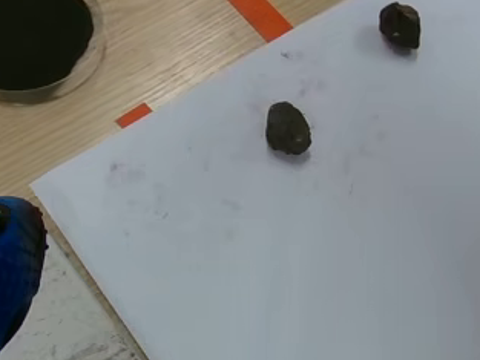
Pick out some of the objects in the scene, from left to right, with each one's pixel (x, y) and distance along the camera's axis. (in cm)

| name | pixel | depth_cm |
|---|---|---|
| dark rock | [287, 130] | 31.5 |
| dark rock | [399, 25] | 34.7 |

